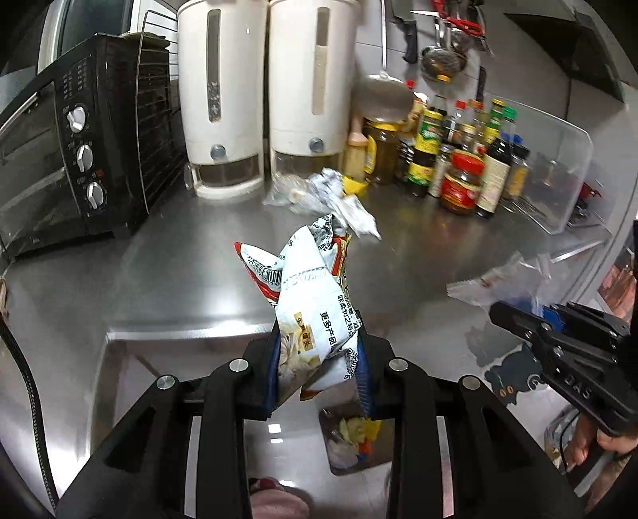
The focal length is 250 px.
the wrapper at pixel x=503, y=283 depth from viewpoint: 13 cm
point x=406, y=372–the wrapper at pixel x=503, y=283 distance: 12 cm
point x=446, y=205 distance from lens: 44 cm
